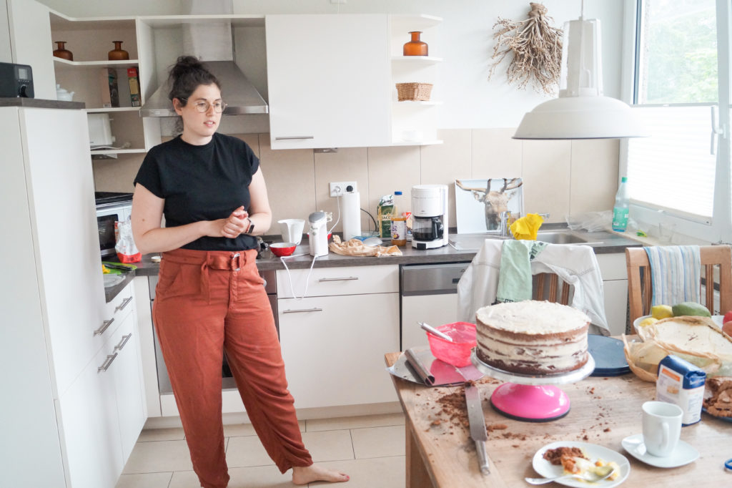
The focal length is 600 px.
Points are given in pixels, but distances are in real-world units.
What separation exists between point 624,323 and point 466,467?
2.04 meters

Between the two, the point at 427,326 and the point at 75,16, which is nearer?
the point at 427,326

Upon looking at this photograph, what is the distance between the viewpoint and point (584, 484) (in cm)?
109

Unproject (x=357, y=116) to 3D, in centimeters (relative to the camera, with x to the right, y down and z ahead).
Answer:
(-4, -62, 289)

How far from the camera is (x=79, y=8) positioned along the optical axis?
2967 millimetres

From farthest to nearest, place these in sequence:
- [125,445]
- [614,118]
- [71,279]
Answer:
[125,445] → [71,279] → [614,118]

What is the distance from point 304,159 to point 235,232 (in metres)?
1.20

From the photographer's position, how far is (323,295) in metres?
2.77

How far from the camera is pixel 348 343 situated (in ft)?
9.28

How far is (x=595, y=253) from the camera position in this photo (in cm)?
287

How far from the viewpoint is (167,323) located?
2096 millimetres

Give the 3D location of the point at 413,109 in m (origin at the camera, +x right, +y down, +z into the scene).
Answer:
(0.25, -0.72, 3.19)

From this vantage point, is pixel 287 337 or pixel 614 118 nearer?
pixel 614 118

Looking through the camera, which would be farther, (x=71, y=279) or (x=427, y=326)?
(x=71, y=279)

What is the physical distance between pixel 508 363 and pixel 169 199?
1335mm

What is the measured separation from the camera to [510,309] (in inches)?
55.8

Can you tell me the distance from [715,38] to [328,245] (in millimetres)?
1915

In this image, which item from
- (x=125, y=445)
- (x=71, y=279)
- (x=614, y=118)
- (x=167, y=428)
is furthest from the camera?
(x=167, y=428)

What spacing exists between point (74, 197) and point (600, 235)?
8.17 feet

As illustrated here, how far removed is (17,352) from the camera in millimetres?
1727

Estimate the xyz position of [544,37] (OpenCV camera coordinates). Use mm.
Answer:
(942, -1089, 3158)

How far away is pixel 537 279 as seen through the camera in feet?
7.13

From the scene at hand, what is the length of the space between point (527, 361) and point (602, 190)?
2436 millimetres
